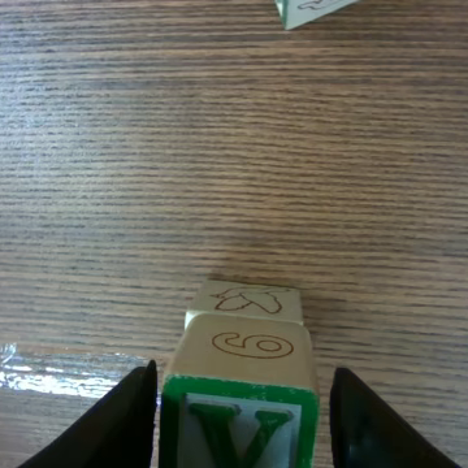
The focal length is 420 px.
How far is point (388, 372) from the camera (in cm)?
13.8
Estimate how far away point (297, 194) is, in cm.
13.0
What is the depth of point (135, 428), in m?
0.078
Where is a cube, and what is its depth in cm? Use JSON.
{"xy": [239, 410], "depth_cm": 8.0}
